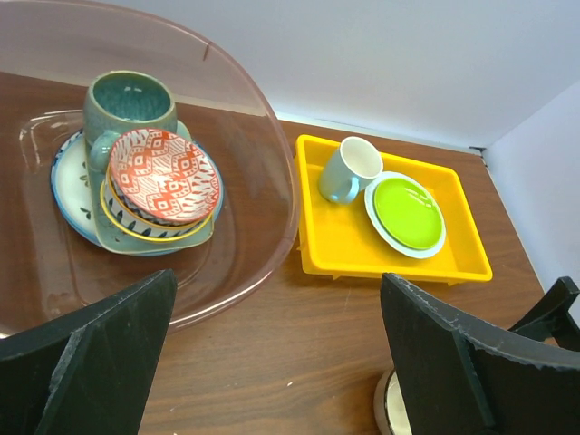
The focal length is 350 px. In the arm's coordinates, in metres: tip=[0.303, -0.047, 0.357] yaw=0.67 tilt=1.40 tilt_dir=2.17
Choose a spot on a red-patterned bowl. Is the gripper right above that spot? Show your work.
Red-patterned bowl: pixel (161, 172)
Going straight down, the gripper lands at: (179, 378)
Gap right in the image: about -0.066 m
Gap up in the image: about 0.208 m
Image right, in the arm's axes = (cos(yaw), sin(yaw)) = (cos(0.67), sin(0.67)) = (0.784, 0.621)
Image up, in the arm's axes = (-sin(yaw), cos(yaw)) = (-0.621, 0.784)
Move = gap right * image right + gap up * image up = -0.066 * (0.784, 0.621) + 0.208 * (-0.621, 0.784) = (-0.181, 0.122) m
Goal = tip + move = (0.303, -0.047) + (-0.181, 0.122) = (0.122, 0.075) m
Distance to move = sqrt((-0.181)^2 + 0.122^2) = 0.218 m
Lined up (within 0.02 m)? 0.218 >= 0.02, so no
